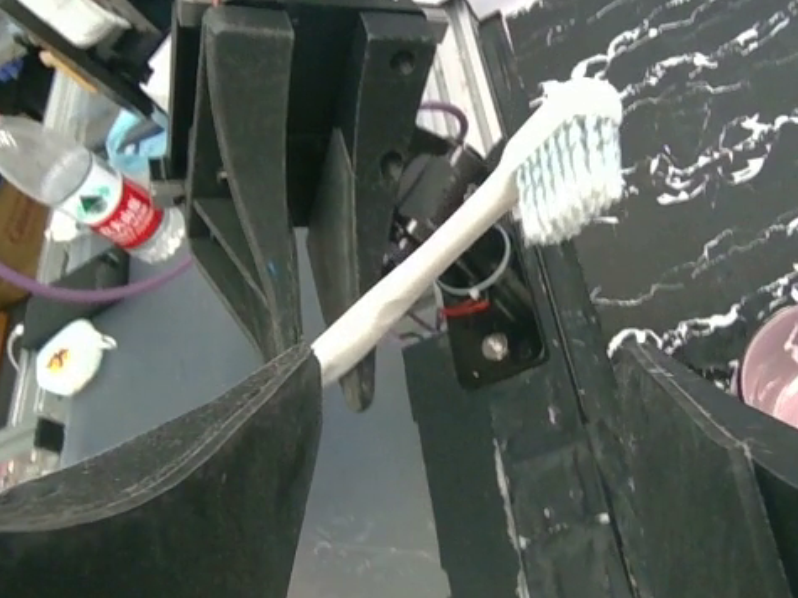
The side-to-side move that centers the gripper on the thin white plastic toothbrush is 18 millimeters to the right.
